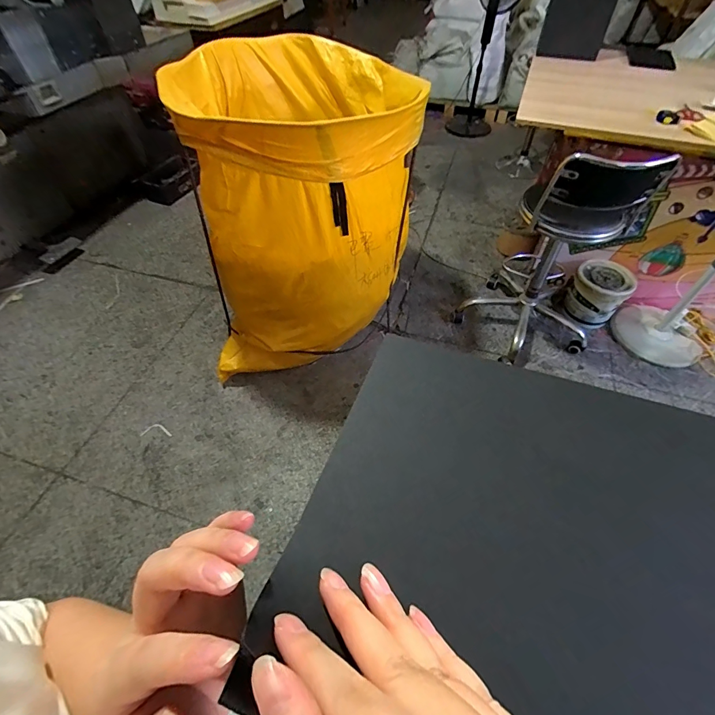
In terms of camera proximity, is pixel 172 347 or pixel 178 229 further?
pixel 178 229

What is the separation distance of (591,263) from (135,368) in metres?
2.181

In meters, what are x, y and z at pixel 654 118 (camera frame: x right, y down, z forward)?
(1.196, -0.961, 1.582)

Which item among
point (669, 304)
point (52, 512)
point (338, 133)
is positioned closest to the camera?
point (338, 133)

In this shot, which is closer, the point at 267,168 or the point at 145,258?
the point at 267,168

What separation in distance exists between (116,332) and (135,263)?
48.1 cm

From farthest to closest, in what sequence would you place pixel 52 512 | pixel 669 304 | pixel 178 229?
pixel 178 229 → pixel 669 304 → pixel 52 512

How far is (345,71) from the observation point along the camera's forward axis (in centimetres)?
153.9

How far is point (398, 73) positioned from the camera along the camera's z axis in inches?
56.67

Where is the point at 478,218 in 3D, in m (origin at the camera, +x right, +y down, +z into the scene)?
(0.834, -0.957, 2.702)

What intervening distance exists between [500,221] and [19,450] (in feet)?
9.046

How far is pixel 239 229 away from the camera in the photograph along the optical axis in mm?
1251

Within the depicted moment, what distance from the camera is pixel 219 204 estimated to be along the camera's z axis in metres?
1.216

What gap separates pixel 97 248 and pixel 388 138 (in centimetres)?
186.6

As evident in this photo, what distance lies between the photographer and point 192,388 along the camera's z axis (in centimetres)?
167.4

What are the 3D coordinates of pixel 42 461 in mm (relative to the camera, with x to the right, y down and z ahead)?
(-1179, 388, 1473)

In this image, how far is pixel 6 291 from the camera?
6.714 feet

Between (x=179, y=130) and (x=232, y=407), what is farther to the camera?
(x=232, y=407)

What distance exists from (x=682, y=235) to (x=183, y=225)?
104.05 inches

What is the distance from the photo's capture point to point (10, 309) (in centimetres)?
185.4

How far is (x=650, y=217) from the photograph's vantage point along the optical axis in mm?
1729

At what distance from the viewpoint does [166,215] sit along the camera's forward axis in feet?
8.303

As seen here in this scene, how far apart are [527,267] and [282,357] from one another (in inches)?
61.21
